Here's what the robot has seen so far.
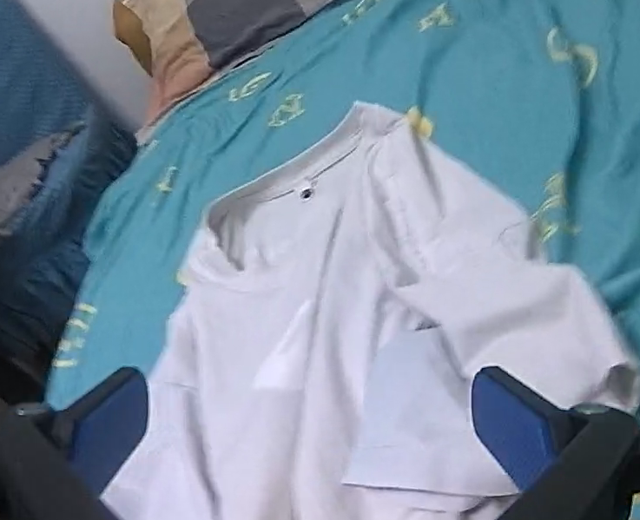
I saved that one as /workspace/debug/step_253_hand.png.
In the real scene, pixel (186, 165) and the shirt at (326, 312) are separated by 47.2 cm, point to point.
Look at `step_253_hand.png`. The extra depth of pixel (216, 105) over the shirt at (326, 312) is 49.5 cm.
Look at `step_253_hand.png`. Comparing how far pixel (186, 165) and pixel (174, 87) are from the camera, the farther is pixel (174, 87).
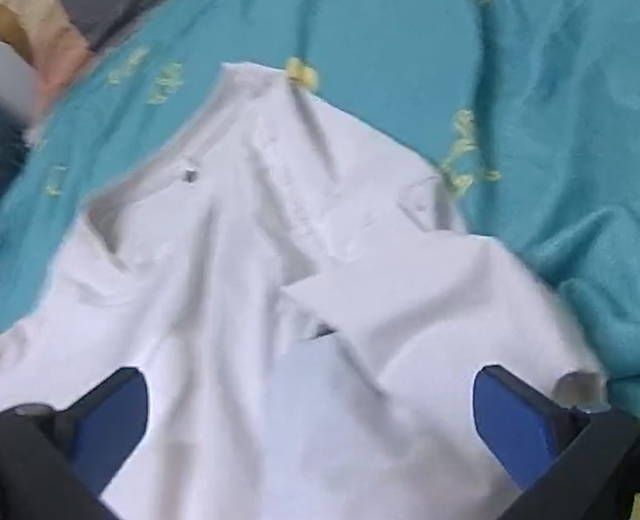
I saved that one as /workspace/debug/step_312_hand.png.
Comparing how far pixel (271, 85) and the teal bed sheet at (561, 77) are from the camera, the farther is pixel (271, 85).
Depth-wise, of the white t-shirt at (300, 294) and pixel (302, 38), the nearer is the white t-shirt at (300, 294).
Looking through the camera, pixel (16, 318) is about 61.3 cm away.
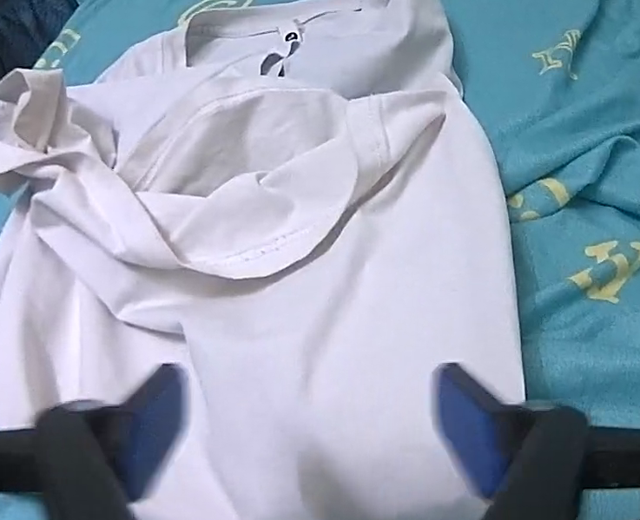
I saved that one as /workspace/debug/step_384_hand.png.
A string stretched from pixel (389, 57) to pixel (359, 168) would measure 11.2 cm.
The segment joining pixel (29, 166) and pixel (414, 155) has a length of 22.1 cm.
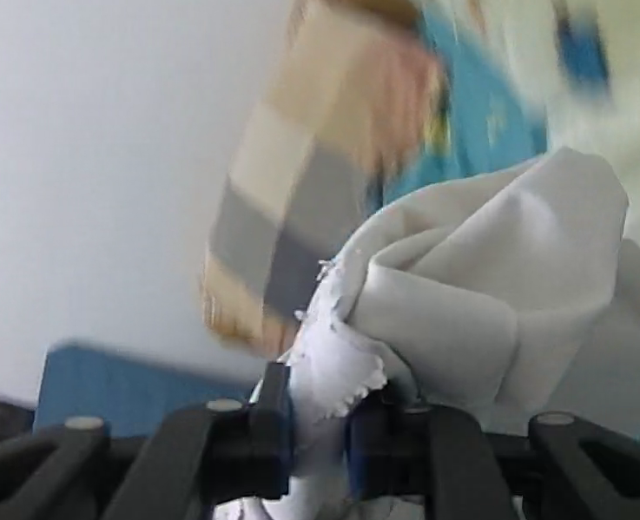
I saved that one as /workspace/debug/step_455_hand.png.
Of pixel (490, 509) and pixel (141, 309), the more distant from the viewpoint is pixel (141, 309).
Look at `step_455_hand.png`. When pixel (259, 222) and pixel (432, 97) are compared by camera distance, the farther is pixel (259, 222).
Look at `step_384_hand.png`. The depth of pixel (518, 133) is 36.3 cm.
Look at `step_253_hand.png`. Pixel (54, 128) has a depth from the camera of 141.6 cm.
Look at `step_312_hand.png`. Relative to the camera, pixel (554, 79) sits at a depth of 35.3 cm.
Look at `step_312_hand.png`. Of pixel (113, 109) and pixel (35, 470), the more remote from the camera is pixel (113, 109).
